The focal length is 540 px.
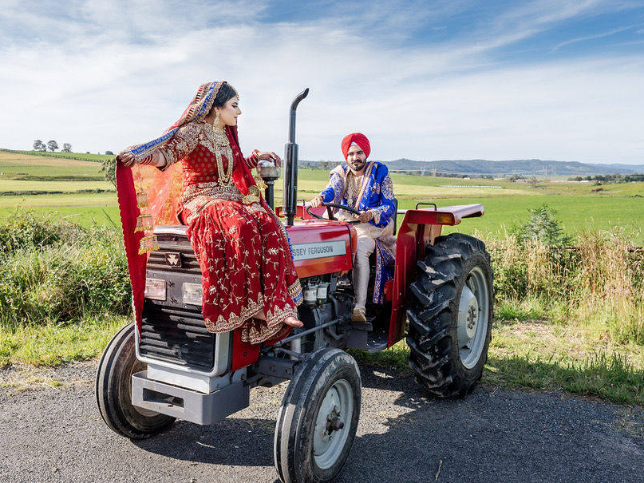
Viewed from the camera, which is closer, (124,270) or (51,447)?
(51,447)

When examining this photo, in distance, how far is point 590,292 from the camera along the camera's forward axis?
738cm

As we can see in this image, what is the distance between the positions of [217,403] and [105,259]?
15.3 ft

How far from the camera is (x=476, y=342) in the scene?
16.4 ft

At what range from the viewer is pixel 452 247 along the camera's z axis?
4.54 m

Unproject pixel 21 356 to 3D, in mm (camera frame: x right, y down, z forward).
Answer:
(-2832, 1081, 5022)

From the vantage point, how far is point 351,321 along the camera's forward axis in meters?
4.31

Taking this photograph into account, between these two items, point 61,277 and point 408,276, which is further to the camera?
point 61,277

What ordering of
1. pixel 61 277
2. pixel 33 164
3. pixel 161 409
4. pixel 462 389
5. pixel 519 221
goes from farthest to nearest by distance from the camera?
pixel 33 164 → pixel 519 221 → pixel 61 277 → pixel 462 389 → pixel 161 409

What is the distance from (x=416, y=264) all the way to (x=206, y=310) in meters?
2.14

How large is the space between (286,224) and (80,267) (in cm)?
433

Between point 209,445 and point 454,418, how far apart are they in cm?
181

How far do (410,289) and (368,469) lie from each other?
1421 mm

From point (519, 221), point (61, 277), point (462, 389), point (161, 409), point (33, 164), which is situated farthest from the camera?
point (33, 164)

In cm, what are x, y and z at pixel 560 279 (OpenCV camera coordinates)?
(344, 55, 790)

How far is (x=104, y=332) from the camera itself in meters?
5.83

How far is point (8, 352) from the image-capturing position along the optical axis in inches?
201

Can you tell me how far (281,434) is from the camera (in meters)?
2.84

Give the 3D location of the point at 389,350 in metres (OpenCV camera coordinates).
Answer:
(0.67, 1.08, 5.44)

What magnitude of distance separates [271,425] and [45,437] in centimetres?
152

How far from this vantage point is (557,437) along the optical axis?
12.6 ft

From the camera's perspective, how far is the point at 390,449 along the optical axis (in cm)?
360
